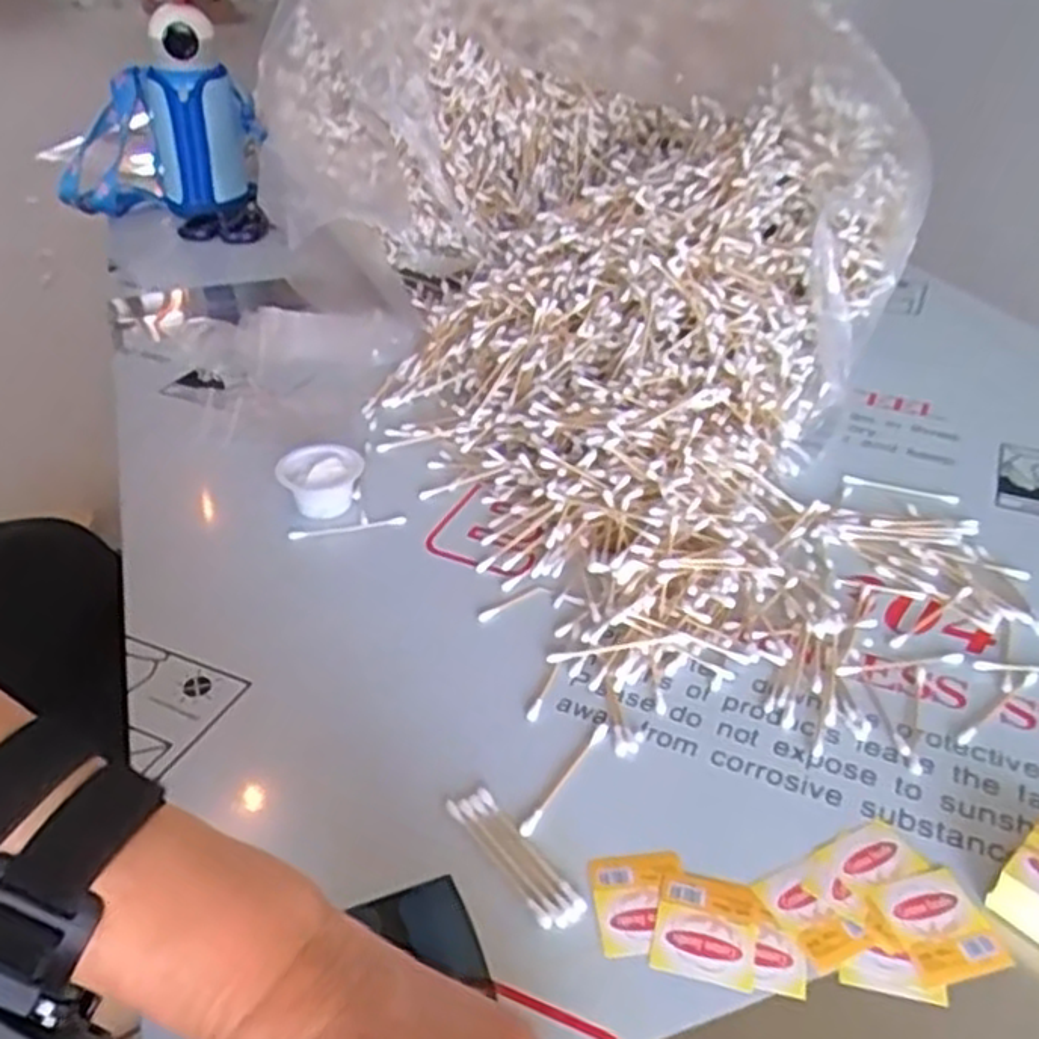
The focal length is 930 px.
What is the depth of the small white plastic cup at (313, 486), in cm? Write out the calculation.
Edges: (274, 469), (363, 469)
Actual size ~ 5.8 cm
Size in pixels = 363 - 274 = 89 px
Depth = focal length * actual size / size in pixels = 930 * 5.8 / 89 = 60.6 cm
